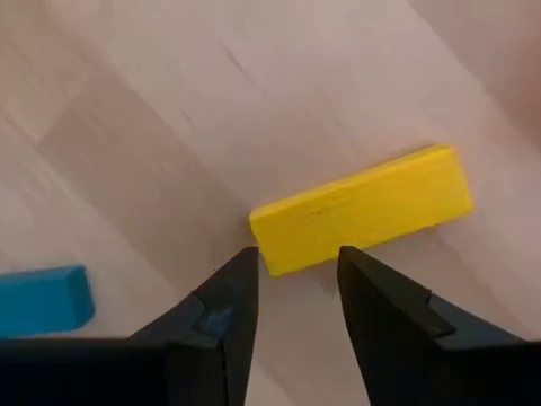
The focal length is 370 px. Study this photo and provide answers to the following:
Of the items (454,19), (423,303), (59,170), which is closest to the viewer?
(423,303)

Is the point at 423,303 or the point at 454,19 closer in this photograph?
the point at 423,303

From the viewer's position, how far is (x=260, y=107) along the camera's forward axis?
142 mm

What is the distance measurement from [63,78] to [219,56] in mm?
64

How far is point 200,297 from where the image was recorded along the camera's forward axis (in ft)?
0.233

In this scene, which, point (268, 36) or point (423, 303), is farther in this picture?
point (268, 36)

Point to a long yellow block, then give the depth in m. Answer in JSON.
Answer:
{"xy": [361, 209], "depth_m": 0.131}

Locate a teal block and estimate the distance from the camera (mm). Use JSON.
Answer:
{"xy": [0, 303], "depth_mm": 153}

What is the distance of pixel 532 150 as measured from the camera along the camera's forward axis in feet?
0.447

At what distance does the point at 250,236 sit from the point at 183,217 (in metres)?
0.030

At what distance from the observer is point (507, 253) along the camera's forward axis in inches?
5.70

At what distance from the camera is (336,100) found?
0.139 meters

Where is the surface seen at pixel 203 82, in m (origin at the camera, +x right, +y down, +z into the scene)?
(-0.026, -0.047, 0.142)

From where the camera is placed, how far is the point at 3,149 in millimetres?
154

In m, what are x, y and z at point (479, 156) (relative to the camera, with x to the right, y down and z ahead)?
(0.080, -0.018, 0.139)

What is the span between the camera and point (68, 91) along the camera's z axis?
147 millimetres

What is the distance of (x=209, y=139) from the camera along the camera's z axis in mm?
146

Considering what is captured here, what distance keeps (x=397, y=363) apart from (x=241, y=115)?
4.05 inches

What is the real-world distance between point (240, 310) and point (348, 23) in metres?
0.112
